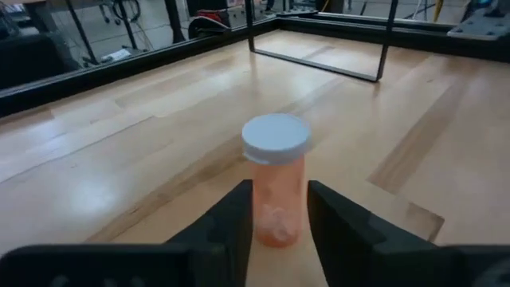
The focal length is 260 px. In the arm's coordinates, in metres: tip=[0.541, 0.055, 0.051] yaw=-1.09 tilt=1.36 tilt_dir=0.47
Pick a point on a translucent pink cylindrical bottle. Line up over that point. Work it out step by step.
Translucent pink cylindrical bottle: at (276, 191)
Spot straight below the gripper: (281, 190)
Error right in the image ≈ -0.002 m
Error up in the image ≈ -0.009 m
Image right, in the arm's axes = (cos(yaw), sin(yaw)) = (cos(-1.09), sin(-1.09)) = (0.462, -0.887)
Image up, in the arm's axes = (-sin(yaw), cos(yaw)) = (0.887, 0.462)
Move = error right * image right + error up * image up = -0.002 * (0.462, -0.887) + (-0.009) * (0.887, 0.462) = (-0.009, -0.002) m
Goal = tip + move = (0.541, 0.055) + (-0.009, -0.002) = (0.532, 0.053) m
Distance to move = sqrt((-0.009)^2 + (-0.002)^2) = 0.009 m
Lined up before the move (within 0.02 m)? 0.009 < 0.02, so yes
